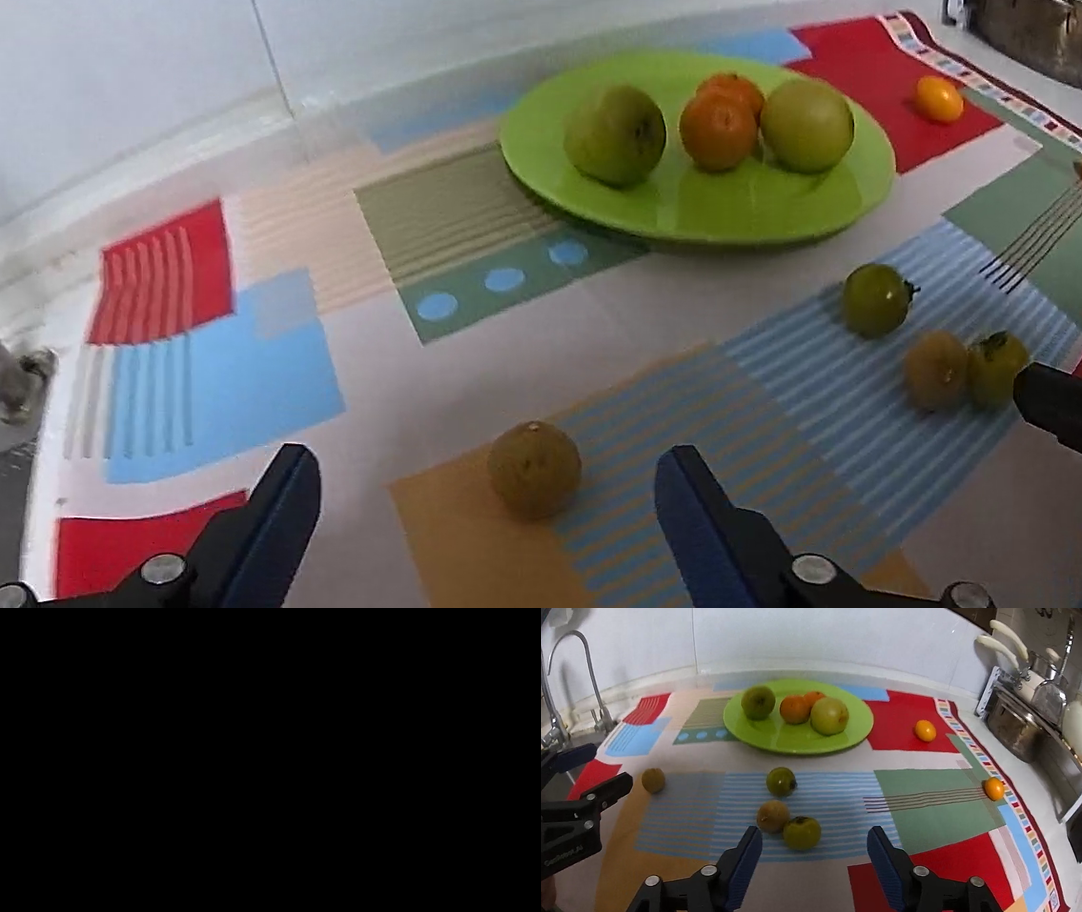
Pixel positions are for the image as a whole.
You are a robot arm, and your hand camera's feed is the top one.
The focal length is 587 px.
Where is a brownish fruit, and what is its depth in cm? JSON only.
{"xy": [535, 471], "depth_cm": 15.6}
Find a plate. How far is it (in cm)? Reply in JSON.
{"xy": [780, 217], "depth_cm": 23.7}
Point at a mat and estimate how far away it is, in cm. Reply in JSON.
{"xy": [207, 359], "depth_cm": 24.2}
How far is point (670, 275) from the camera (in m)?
0.24
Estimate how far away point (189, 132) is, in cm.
31.6
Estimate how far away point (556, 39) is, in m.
0.36
